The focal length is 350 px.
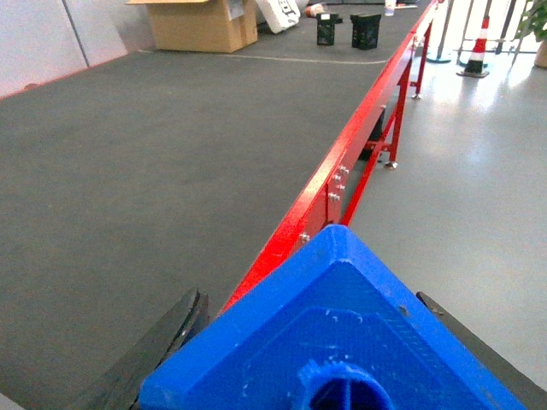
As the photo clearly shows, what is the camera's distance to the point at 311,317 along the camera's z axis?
0.062 metres

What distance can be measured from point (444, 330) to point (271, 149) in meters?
0.773

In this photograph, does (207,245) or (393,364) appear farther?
(207,245)

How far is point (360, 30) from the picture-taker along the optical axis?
4.934 ft

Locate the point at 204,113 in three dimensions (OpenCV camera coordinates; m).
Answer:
(-0.222, -0.301, 1.024)

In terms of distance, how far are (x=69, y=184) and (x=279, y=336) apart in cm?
81.3

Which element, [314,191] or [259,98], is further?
[259,98]

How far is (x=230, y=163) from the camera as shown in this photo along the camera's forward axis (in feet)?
2.534

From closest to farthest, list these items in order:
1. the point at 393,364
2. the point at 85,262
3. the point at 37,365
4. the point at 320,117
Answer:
the point at 393,364
the point at 37,365
the point at 85,262
the point at 320,117

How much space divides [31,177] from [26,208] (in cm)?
14.0

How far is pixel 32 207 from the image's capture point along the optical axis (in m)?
0.670

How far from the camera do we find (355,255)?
68 millimetres

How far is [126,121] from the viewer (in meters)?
1.007

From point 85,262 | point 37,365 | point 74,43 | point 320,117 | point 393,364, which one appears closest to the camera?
point 393,364

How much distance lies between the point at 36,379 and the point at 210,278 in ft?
0.752

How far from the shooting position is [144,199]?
2.200 feet

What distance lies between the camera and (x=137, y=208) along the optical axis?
2.121 feet

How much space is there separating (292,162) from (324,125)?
0.679ft

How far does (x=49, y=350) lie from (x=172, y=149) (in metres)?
0.537

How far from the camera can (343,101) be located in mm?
1037

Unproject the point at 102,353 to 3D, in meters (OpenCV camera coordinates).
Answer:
(-0.212, 0.168, 0.412)

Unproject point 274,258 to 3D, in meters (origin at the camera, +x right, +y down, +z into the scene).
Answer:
(-0.007, 0.067, 0.518)

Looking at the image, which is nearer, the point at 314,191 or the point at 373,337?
the point at 373,337
